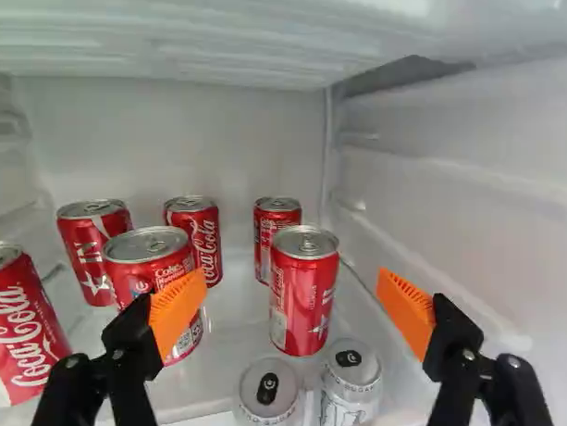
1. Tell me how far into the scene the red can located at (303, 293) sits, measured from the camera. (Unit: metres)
I'd estimate 0.163 metres.
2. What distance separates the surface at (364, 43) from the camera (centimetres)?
It's about 11.7 centimetres away.
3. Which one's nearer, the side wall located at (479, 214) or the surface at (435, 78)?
Pretty sure it's the side wall located at (479, 214).
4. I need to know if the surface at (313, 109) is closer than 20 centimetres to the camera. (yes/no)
No
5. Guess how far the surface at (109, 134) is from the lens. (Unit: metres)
Depth: 0.278 metres.
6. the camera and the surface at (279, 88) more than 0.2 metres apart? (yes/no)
Yes
